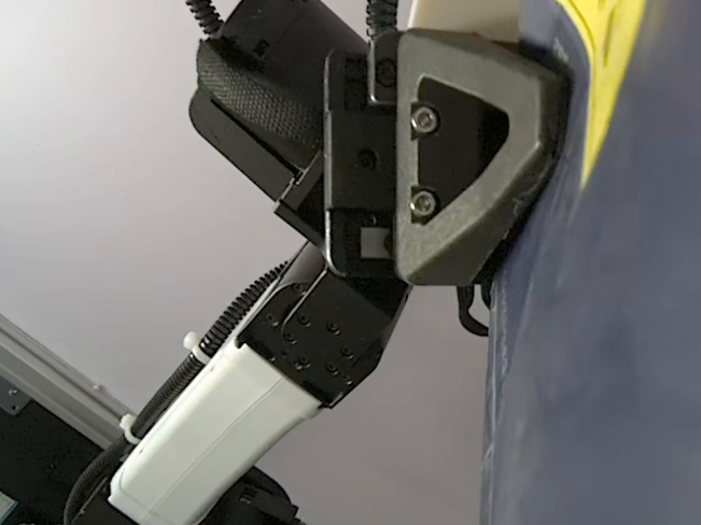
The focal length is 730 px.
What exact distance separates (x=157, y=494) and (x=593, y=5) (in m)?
0.39

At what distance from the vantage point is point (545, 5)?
153mm

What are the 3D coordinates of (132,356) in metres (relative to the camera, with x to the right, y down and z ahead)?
(-0.214, 0.095, 0.824)

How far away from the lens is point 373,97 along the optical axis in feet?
0.70

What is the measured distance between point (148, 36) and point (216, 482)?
44.3 centimetres

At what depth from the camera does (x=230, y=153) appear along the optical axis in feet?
1.05

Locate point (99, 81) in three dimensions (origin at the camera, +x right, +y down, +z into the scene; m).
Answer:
(-0.216, -0.153, 0.741)

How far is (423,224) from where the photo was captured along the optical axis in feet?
0.64

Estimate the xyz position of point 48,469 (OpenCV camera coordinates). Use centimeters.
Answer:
(-34.0, 23.3, 94.4)

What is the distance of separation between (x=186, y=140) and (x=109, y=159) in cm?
7.5

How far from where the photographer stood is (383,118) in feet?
0.72

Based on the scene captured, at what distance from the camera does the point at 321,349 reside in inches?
13.09

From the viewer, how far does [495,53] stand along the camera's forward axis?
0.535 ft

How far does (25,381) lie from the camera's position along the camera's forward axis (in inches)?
32.38

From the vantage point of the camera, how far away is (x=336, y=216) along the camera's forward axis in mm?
226
